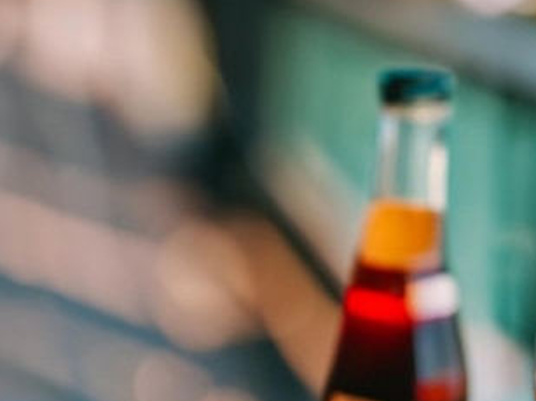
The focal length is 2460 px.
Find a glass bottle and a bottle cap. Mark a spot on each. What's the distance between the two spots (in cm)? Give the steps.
Glass bottle: pixel (400, 333), depth ≈ 98.4 cm
Bottle cap: pixel (416, 86), depth ≈ 92.8 cm
Gap across the image ≈ 9.1 cm
Depth gap = 98.4 - 92.8 = 5.6 cm
Total distance = √(gap across the image² + depth gap²) = √(9.1² + 5.6²) = 10.7 cm
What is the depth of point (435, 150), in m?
0.959
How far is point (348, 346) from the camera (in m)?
0.995
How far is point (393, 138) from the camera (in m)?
0.958
